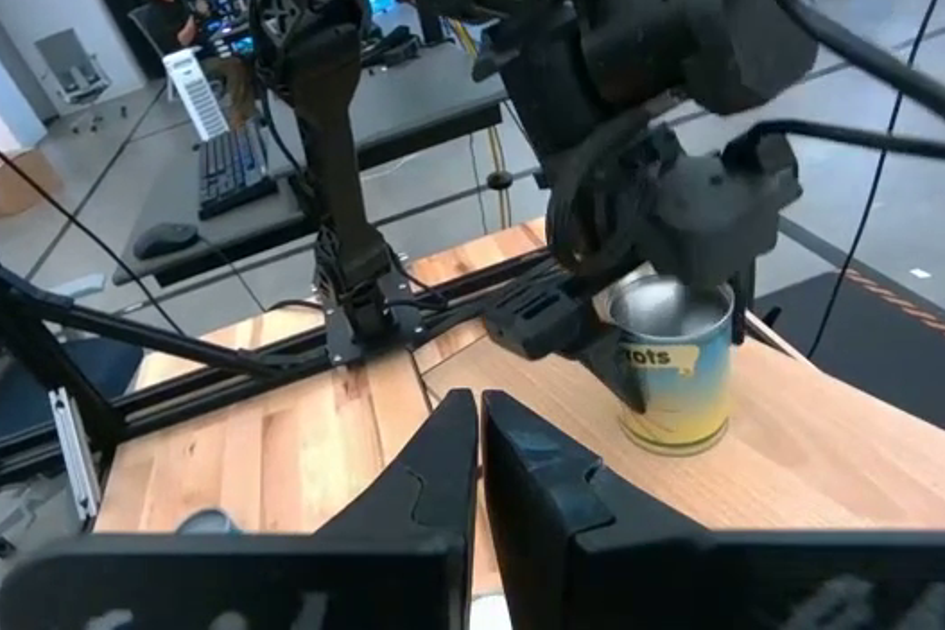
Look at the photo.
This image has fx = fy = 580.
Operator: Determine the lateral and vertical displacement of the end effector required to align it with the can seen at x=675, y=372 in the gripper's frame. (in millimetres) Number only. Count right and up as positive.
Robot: 127, -89
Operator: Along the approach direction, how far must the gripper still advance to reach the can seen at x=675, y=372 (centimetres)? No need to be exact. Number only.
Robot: 19
